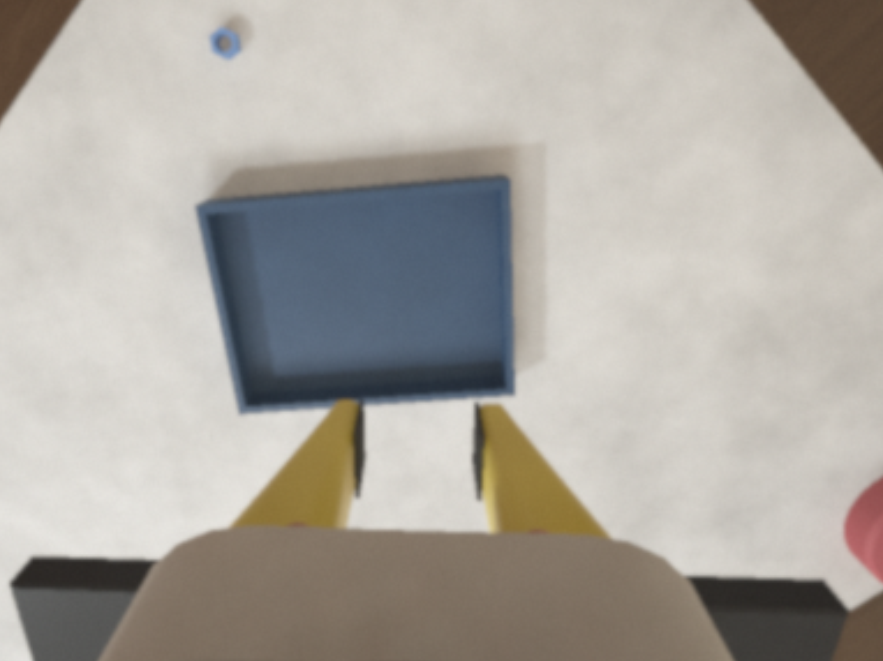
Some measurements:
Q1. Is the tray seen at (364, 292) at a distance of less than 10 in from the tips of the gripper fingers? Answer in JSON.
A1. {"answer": true}

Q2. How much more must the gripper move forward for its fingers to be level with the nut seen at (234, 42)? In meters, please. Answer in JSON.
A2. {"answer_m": 0.16}

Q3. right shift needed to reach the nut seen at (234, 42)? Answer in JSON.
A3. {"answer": false}

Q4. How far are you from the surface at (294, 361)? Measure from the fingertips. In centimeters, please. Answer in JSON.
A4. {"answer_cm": 20}

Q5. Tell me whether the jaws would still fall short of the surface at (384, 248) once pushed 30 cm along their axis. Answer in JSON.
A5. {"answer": false}

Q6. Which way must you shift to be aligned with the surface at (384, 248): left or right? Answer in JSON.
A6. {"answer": "left"}

